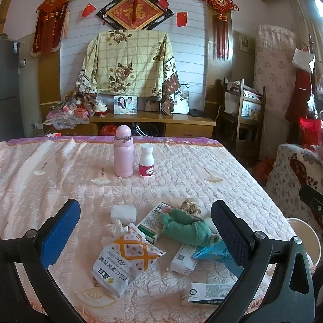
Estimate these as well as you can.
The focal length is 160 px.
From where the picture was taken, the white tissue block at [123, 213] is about 0.343 m away.
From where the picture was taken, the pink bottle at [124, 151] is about 0.480 m away.
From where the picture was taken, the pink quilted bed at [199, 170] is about 0.573 m away.
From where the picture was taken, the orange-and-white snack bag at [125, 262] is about 0.234 m away.
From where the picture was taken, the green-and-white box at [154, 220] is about 0.327 m away.
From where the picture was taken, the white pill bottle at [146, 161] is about 0.499 m away.
